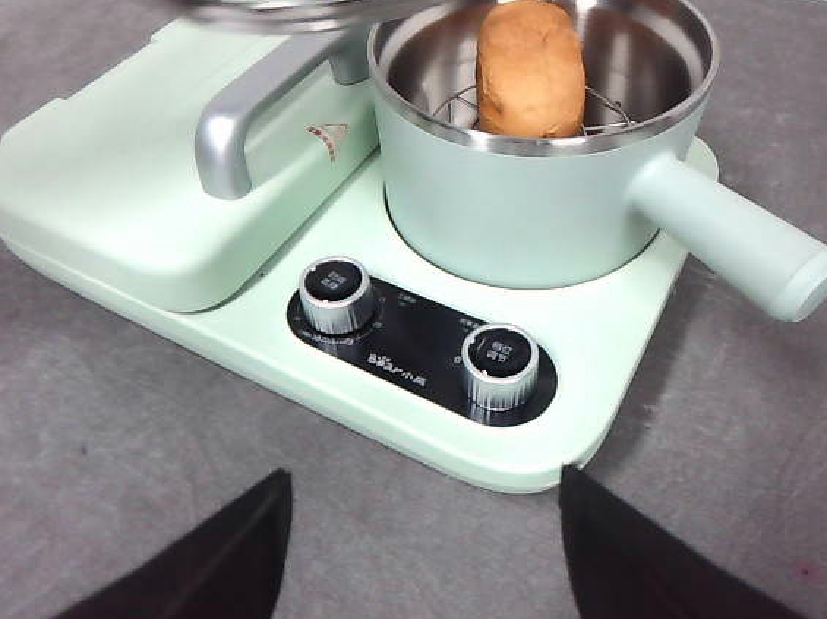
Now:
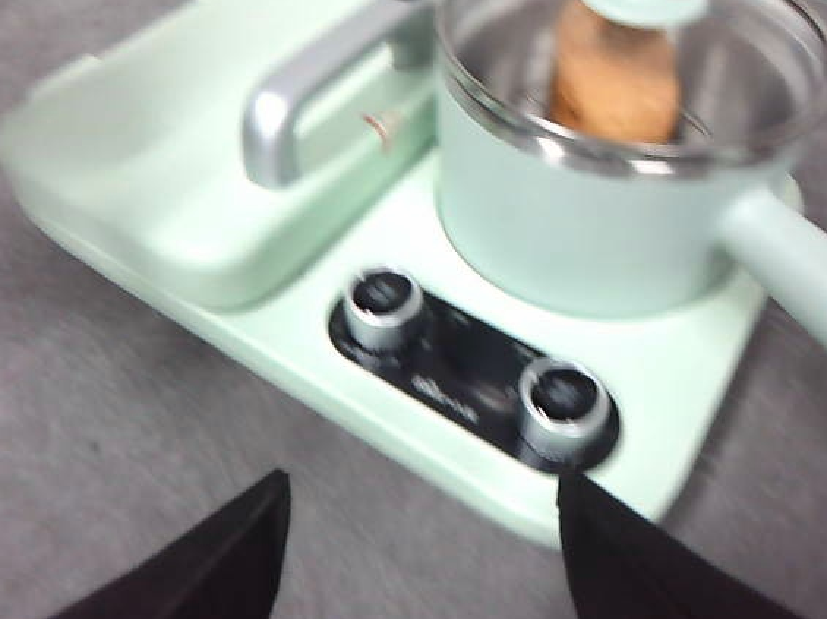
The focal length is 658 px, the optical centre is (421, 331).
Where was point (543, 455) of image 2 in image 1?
[488, 409]
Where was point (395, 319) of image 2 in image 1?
[348, 304]
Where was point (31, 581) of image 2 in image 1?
[30, 574]
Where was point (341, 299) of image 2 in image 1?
[297, 291]
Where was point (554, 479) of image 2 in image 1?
[498, 430]
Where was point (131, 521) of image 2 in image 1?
[120, 513]
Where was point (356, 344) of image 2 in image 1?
[314, 330]
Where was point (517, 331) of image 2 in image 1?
[461, 305]
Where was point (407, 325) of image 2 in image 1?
[359, 309]
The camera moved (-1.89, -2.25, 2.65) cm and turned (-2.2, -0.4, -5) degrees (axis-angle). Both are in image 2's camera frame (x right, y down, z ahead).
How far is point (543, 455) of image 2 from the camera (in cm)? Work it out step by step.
Same point in image 1: (488, 409)
Lens distortion: small
Corrected for the turn = (488, 409) rotated by (2.2, 0.4, 5) degrees = (486, 389)
Parallax in y = 389 - 455 = -66 px
Pixels from centre = 389 - 331 = 58 px
Depth = (focal length * move down - pixels from centre * move ahead) / parallax = (658 * (-2.25) - 58 * 2.65) / (-66) = (-1480.5 - 153.7) / (-66) = -1634.2 / (-66) = 24.8 cm
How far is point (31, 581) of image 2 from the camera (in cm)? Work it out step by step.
Same point in image 1: (30, 574)
Lens distortion: small
Corrected for the turn = (30, 574) rotated by (2.2, 0.4, 5) degrees = (23, 511)
Parallax in y = 511 - 581 = -70 px
Pixels from centre = 511 - 331 = 180 px
Depth = (focal length * move down - pixels from centre * move ahead) / parallax = (658 * (-2.25) - 180 * 2.65) / (-70) = (-1480.5 - 477) / (-70) = -1957.5 / (-70) = 28.0 cm
